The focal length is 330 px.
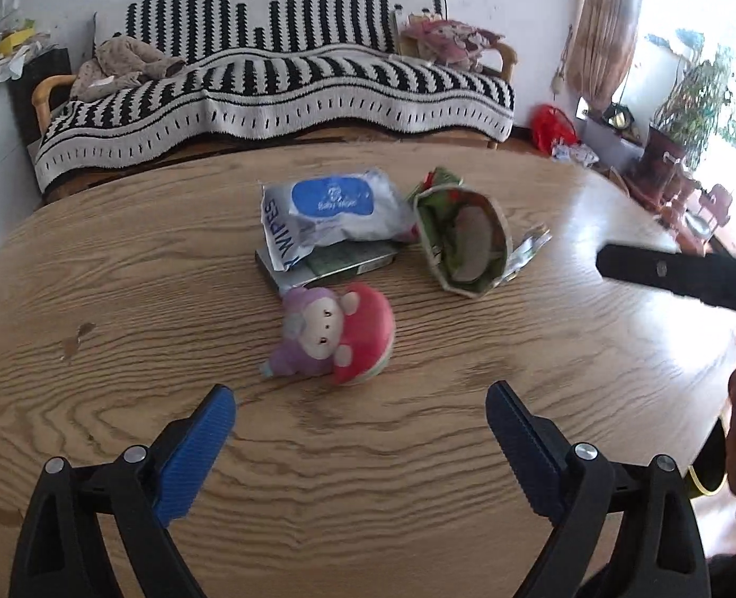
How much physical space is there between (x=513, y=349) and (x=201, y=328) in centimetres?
23.4

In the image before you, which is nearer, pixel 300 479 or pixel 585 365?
pixel 300 479

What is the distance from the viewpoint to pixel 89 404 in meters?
0.16

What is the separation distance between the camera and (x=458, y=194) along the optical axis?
230 millimetres

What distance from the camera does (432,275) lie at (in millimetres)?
273

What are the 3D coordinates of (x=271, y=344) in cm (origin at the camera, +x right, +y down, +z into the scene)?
(-6.6, 3.1, 21.3)

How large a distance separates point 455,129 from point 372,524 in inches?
44.61

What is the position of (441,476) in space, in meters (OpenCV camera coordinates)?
(0.044, 0.103, 0.166)

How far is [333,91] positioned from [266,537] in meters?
0.97

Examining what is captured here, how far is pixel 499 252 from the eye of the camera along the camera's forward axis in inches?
9.52

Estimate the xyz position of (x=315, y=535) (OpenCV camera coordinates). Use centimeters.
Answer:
(-2.6, 12.5, 13.7)

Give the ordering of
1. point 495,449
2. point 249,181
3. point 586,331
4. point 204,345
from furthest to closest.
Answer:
point 249,181
point 586,331
point 204,345
point 495,449

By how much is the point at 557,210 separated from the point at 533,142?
2.08 metres

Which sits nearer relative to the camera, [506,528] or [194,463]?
[194,463]

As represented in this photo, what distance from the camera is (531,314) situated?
0.26 metres

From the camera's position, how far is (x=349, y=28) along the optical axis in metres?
1.03

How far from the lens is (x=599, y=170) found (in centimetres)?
179.6

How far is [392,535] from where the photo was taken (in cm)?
14.1

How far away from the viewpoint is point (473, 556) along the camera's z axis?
0.13m

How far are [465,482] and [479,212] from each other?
0.622 ft

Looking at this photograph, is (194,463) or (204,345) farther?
(204,345)

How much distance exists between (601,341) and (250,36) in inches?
57.40

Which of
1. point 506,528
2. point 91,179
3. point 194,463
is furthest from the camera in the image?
point 91,179
